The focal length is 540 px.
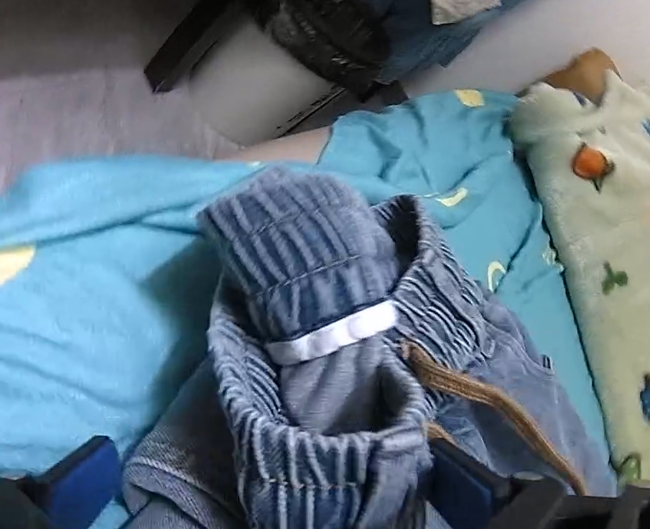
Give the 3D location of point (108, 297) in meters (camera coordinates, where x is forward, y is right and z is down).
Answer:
(0.198, -0.085, 0.012)

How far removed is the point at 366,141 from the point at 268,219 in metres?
0.264

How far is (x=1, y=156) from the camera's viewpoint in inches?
22.07

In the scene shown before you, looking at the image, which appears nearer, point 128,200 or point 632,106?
point 128,200

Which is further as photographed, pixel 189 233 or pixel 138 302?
pixel 189 233

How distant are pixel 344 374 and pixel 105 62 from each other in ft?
2.481

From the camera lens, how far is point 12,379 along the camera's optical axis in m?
0.158

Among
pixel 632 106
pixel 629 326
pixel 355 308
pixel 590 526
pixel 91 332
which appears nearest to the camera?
pixel 590 526

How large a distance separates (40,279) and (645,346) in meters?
0.623

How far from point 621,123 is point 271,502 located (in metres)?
0.715

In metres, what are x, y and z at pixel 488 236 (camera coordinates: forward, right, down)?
(0.469, 0.148, -0.027)

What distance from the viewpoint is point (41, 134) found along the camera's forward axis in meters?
0.612

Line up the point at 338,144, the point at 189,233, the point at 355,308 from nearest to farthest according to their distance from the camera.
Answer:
the point at 355,308
the point at 189,233
the point at 338,144

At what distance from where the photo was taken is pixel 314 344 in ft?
0.505

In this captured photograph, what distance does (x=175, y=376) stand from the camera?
19.9cm

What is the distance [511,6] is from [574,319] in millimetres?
730

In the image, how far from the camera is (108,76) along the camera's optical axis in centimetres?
72.8

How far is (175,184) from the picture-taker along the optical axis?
242 mm

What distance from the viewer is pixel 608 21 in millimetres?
950

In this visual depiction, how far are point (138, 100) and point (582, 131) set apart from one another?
0.617 metres

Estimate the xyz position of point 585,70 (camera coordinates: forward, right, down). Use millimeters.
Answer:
(910, 511, -387)

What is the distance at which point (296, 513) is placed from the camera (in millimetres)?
123

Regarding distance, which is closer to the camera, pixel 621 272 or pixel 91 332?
pixel 91 332
